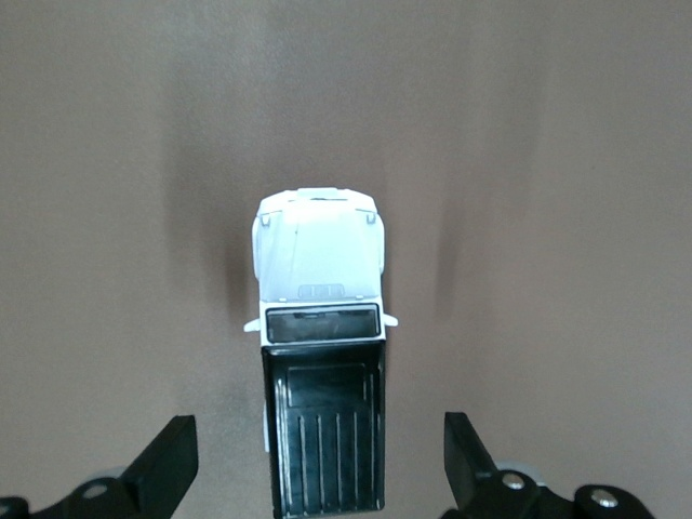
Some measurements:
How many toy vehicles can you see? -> There is one toy vehicle in view.
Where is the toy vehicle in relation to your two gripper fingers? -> It is between the two gripper fingers, extending out ahead of them.
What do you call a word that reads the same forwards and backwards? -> It is called a palindrome.
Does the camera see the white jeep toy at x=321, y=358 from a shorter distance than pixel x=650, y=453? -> yes
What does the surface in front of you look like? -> It is a plain, smooth, brownish-grey surface with some soft shadows or reflections.
